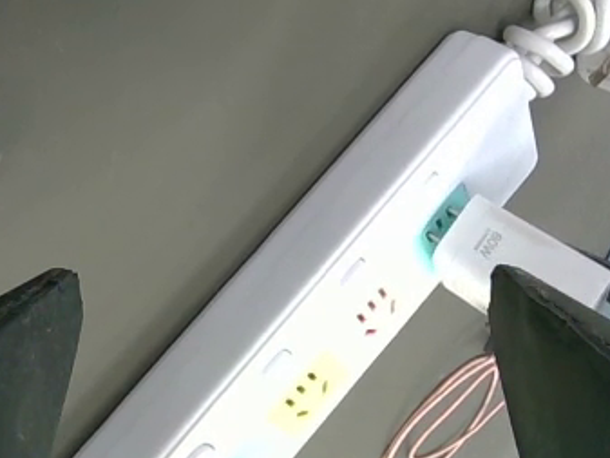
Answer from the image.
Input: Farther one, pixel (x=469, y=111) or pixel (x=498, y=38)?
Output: pixel (x=498, y=38)
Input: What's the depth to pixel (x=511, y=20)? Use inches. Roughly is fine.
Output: approximately 12 inches
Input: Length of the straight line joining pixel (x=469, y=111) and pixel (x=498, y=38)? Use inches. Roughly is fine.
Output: approximately 3 inches
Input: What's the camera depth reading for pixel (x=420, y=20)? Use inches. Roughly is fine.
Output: approximately 10 inches
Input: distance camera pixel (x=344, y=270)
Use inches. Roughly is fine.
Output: approximately 10 inches
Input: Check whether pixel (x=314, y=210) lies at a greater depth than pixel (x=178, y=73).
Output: yes
